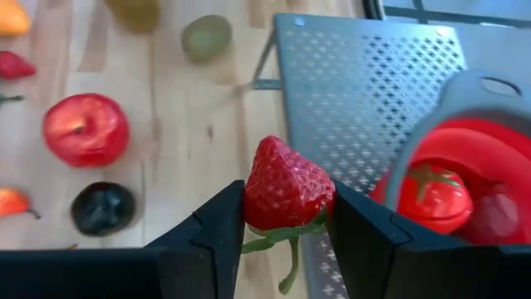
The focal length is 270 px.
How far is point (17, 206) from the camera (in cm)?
27.2
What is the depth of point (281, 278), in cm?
32.5
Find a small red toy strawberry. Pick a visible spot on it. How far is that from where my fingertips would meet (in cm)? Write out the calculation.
Where the fingertips would meet: pixel (289, 194), depth ≈ 10.9 cm
Small red toy strawberry: pixel (17, 69), depth ≈ 30.3 cm
Ahead = object depth - fingertip depth = 30.3 - 10.9 = 19.4 cm
Right of the fingertips ≈ -29.0 cm
Down from the fingertips ≈ -10.8 cm
Total distance = √(ahead² + right² + down²) = √(19.4² + (-29.0)² + (-10.8)²) = 36.5 cm
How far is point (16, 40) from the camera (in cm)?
32.7
